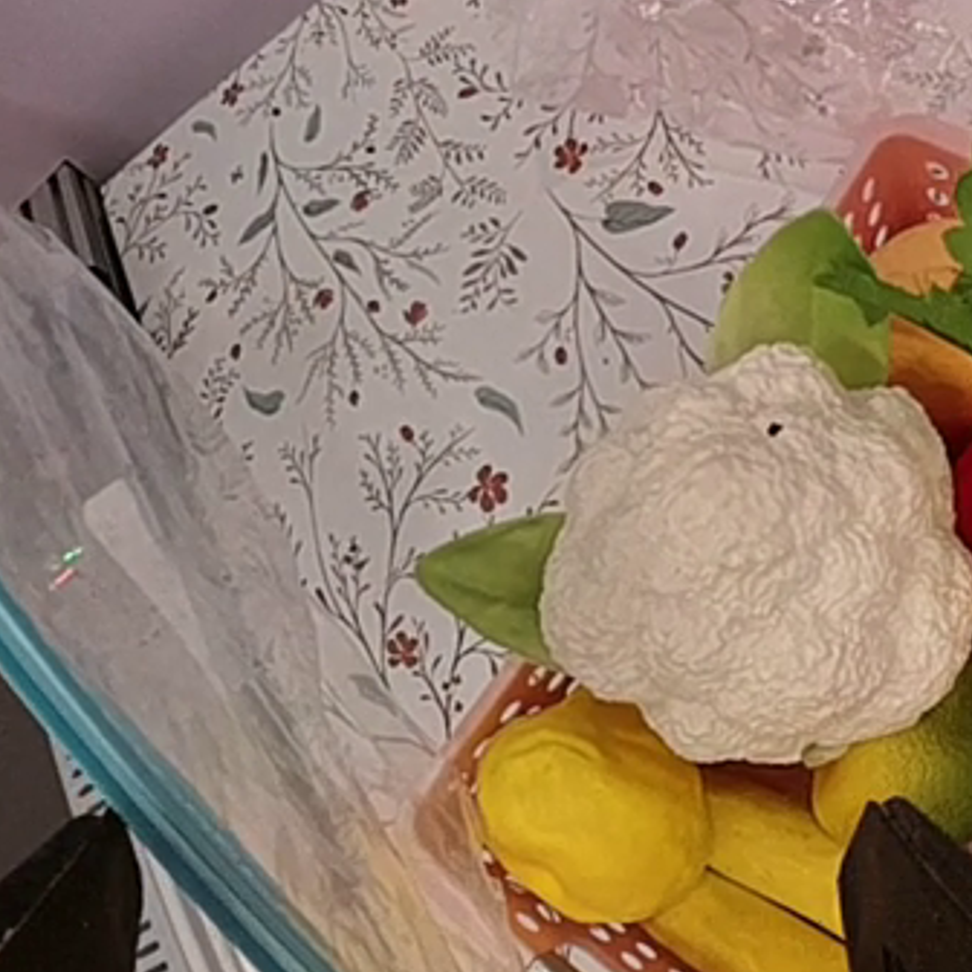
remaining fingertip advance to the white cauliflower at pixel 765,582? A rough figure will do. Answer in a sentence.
Ignoring sideways offset, the white cauliflower at pixel 765,582 is ahead of the fingertips along the tool axis by 11 cm.
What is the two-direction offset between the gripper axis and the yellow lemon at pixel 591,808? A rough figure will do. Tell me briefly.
Move the gripper 3 cm right and 13 cm down.
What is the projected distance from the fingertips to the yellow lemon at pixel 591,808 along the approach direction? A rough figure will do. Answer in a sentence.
Counting only the direction the gripper points, the yellow lemon at pixel 591,808 is ahead of the jaw tips by 11 cm.
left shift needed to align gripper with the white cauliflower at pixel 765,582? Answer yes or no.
no
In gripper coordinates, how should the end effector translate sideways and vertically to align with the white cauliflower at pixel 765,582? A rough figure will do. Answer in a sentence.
It's 6 cm right and 5 cm down in the gripper's frame.
